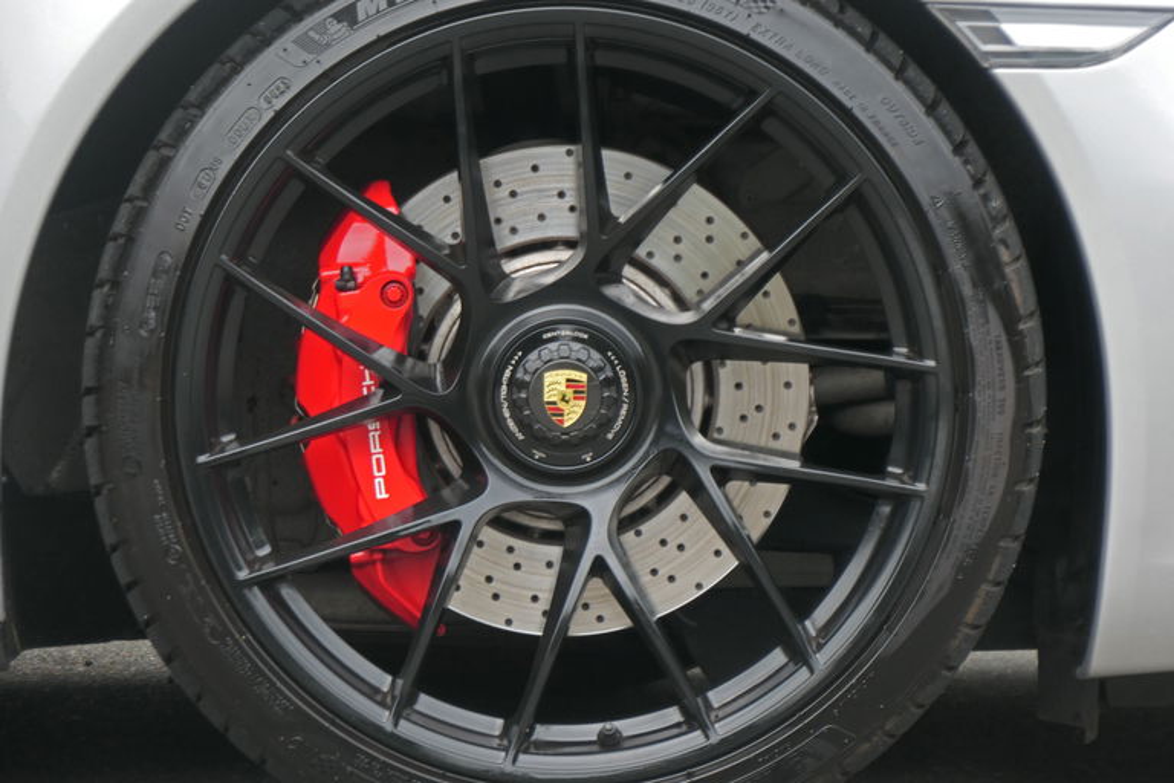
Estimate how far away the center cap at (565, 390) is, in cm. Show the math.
Edges: (565, 324), (565, 473)
Physical size: about 10.5 cm
Size in pixels = 473 - 324 = 149 px
Focal length: about 10960 px
Depth = focal length * physical size / size in pixels = 10960 * 10.5 / 149 = 772.3 cm
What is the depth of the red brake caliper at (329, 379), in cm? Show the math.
Edges: (371, 182), (410, 626)
Physical size: about 31.8 cm
Size in pixels = sqrt((410 - 371)^2 + (626 - 182)^2) = 446 px
Depth = focal length * physical size / size in pixels = 10960 * 31.8 / 446 = 781.5 cm
